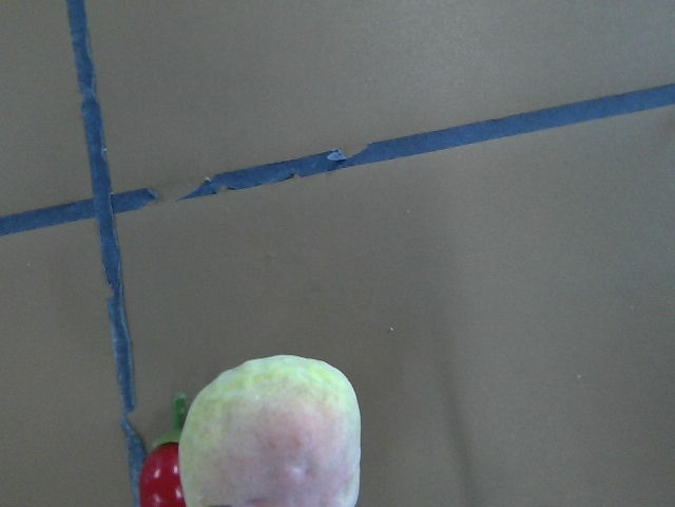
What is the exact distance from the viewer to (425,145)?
245 mm

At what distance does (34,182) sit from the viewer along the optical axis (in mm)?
256

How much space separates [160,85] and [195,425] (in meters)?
0.17

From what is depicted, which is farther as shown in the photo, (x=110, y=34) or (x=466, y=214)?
(x=110, y=34)

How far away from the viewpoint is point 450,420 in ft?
0.76

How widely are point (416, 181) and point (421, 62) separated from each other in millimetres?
61

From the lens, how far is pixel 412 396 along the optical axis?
234mm

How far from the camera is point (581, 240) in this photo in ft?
0.77

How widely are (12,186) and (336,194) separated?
0.17m

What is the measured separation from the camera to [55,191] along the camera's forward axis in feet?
0.83

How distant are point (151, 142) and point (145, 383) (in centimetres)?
12.3

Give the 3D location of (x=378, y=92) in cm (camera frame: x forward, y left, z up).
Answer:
(24.9, -2.0, 8.1)

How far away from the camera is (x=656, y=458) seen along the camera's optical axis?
225 millimetres

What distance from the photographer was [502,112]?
0.799 ft

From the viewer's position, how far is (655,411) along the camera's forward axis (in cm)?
22.7

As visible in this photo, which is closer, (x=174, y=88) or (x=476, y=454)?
(x=476, y=454)

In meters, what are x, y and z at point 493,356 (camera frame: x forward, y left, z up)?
(0.233, -0.074, -0.050)

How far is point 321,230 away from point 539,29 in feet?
0.49

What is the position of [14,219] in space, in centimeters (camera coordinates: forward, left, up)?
(25.5, 17.0, 1.7)

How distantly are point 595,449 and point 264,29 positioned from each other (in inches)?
10.39
